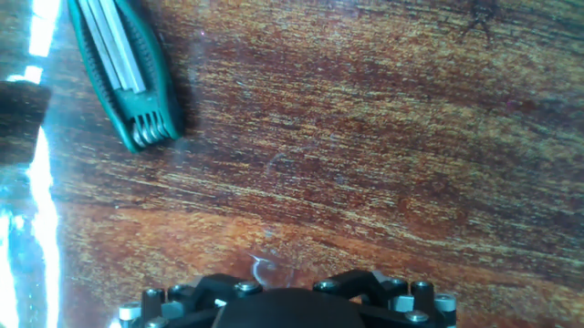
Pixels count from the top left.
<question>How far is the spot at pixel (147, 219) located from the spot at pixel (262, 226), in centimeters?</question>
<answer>8.1</answer>
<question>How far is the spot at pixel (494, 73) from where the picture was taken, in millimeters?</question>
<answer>271</answer>
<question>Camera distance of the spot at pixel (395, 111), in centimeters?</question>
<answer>27.6</answer>
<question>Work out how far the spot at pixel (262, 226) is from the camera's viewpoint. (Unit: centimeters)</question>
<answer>28.8</answer>
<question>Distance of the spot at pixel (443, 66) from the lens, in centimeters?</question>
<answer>27.2</answer>
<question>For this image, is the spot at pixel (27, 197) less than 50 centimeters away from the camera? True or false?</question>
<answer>True</answer>
